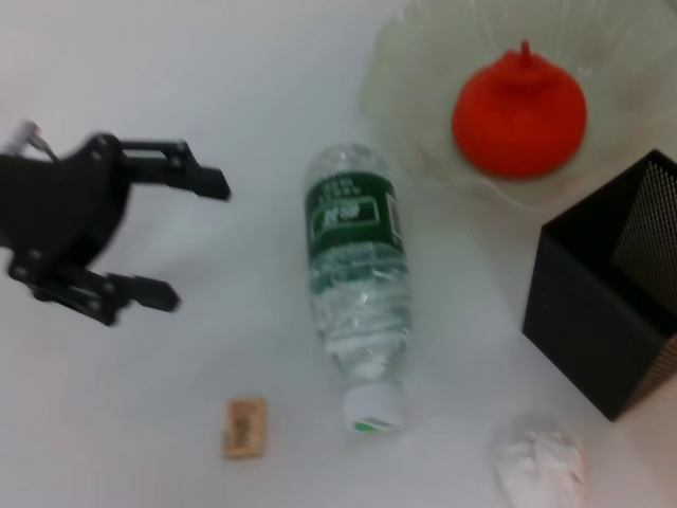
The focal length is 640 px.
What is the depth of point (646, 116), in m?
0.44
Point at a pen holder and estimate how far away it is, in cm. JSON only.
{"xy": [603, 306], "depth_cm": 28.1}
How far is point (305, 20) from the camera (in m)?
0.58
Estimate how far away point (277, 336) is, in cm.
40.6
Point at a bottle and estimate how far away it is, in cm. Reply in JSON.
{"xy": [355, 275], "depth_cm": 35.5}
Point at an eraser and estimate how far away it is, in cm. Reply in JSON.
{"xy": [243, 425], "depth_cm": 37.0}
